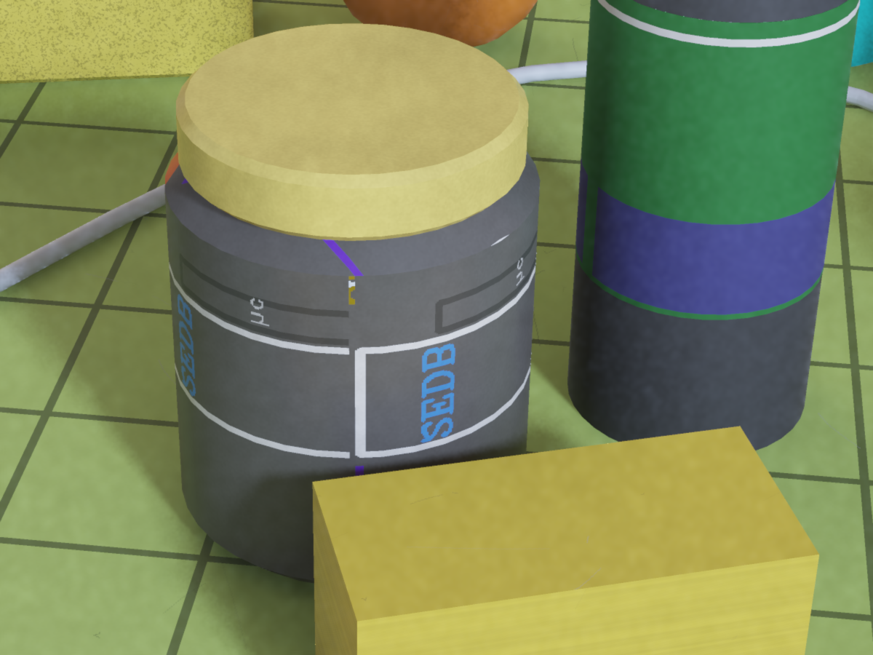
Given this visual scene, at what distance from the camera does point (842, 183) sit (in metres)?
0.635

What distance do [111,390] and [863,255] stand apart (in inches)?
8.42

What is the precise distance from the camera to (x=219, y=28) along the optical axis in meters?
0.677

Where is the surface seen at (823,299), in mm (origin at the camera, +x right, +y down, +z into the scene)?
(105, -8, 580)

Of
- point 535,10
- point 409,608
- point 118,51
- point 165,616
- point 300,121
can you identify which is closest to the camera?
point 409,608

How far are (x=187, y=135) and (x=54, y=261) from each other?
6.42 inches

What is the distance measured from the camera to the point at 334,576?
0.417 metres

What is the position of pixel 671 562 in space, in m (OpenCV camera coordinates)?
(0.045, 0.045, 0.412)

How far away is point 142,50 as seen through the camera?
67.8cm

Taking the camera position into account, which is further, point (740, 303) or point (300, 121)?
point (740, 303)

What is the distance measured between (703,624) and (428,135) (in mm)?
111

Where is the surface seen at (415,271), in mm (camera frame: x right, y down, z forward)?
(-4, -11, 426)

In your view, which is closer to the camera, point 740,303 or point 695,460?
point 695,460

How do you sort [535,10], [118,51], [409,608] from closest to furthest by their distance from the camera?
[409,608] → [118,51] → [535,10]

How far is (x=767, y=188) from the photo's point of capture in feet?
1.571

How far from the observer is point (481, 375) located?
451 mm

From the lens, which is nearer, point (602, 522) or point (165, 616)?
point (602, 522)

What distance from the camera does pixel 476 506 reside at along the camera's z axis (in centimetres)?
42.5

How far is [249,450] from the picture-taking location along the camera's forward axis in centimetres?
45.5

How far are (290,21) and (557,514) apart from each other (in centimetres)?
33.9

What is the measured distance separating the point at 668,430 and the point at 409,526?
11.4 centimetres

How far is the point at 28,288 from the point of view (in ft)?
1.894

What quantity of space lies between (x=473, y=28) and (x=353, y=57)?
22.2cm
